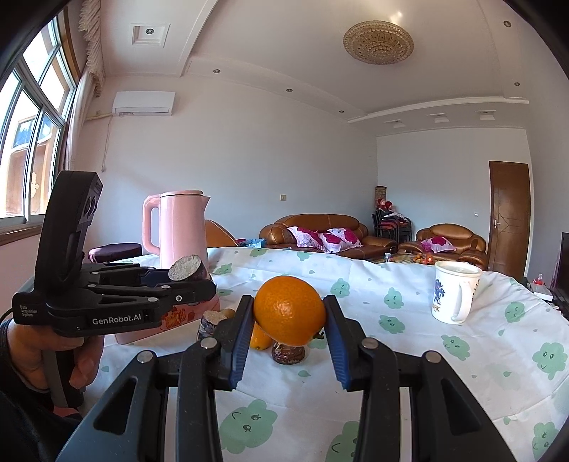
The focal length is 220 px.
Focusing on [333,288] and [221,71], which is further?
[221,71]

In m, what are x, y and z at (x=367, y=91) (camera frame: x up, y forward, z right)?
(2.434, 2.656, 1.271)

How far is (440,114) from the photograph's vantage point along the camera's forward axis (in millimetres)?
2596

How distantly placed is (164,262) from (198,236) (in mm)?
120

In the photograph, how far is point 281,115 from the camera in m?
3.001

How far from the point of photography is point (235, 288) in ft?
1.551

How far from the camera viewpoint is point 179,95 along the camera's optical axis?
2085 mm

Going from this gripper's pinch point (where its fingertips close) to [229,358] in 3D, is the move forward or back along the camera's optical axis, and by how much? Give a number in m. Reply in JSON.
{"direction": "back", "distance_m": 0.057}

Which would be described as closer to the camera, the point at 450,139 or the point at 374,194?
the point at 450,139

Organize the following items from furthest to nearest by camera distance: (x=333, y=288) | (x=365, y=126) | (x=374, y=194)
(x=374, y=194) > (x=365, y=126) > (x=333, y=288)

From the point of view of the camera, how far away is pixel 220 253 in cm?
64.6

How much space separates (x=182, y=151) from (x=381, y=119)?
3541mm

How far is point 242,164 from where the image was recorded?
2.797 metres

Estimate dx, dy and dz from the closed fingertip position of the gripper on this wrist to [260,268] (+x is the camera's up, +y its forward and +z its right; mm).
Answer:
(-24, 437, -72)

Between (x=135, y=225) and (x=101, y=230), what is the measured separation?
462 mm

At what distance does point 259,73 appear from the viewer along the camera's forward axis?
90.32 inches

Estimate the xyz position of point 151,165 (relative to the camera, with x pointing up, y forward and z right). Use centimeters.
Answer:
(95.1, 211.3, -161.3)

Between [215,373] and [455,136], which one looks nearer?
[215,373]

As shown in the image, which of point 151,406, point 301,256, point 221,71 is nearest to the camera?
point 151,406

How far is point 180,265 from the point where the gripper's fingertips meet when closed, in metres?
0.115

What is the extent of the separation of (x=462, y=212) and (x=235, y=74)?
4367mm

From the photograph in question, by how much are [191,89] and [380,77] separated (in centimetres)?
261.5

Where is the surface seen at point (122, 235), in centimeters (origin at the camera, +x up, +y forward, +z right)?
(10.6, 202.4, -192.5)

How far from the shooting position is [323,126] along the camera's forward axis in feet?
11.466

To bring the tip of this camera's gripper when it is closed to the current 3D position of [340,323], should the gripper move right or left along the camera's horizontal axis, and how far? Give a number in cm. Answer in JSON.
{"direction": "right", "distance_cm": 2.3}

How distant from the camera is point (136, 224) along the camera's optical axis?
211.1 cm

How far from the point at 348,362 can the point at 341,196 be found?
4.092 meters
